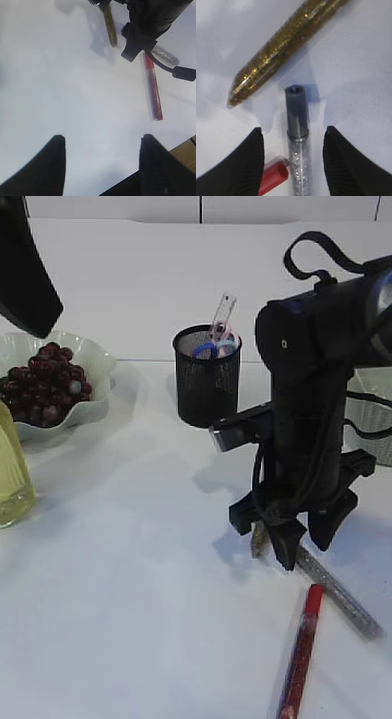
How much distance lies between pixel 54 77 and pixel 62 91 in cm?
2.7

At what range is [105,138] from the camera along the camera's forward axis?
0.434m

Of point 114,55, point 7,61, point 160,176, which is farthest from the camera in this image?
point 114,55

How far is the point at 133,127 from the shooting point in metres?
0.446

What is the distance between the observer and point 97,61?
0.436m

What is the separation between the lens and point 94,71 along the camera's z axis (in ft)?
1.426

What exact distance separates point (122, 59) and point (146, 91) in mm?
76

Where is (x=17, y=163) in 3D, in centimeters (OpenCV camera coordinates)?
(-13.0, 10.7, 40.1)

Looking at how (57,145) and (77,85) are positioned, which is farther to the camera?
(77,85)

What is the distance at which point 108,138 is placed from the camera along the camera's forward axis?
1.427 feet

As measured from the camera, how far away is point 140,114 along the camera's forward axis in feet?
1.474

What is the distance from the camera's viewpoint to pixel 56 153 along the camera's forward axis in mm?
98

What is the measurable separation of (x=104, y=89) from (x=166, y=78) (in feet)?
0.408

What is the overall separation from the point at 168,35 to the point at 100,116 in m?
0.207

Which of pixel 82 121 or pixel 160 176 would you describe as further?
pixel 82 121

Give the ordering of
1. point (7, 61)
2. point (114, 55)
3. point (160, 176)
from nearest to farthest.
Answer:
1. point (160, 176)
2. point (7, 61)
3. point (114, 55)

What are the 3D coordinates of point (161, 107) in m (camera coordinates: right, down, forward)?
(0.121, 0.018, 0.459)

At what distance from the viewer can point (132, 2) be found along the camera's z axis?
276 millimetres

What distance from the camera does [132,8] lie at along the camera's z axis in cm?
28.3

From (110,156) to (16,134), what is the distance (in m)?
0.164

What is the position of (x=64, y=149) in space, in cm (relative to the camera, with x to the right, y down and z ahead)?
(-1.6, 2.4, 11.3)

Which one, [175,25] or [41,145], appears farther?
[175,25]

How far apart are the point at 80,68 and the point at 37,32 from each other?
0.317ft
